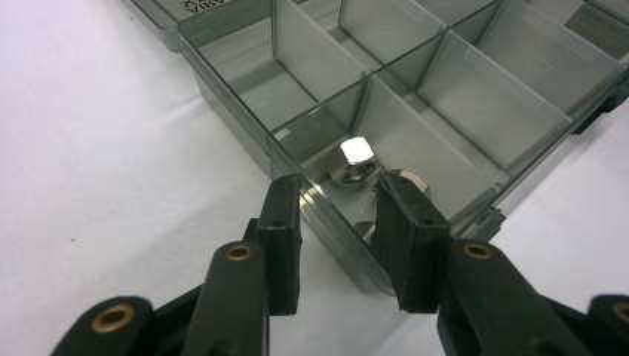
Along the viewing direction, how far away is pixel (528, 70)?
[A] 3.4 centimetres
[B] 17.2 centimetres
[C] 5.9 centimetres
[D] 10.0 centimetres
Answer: [B] 17.2 centimetres
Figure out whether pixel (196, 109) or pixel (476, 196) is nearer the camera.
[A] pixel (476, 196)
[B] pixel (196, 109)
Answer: [A] pixel (476, 196)
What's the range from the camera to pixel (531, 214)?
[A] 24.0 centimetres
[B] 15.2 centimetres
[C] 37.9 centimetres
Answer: [B] 15.2 centimetres
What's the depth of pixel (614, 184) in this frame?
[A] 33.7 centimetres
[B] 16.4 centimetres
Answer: [B] 16.4 centimetres
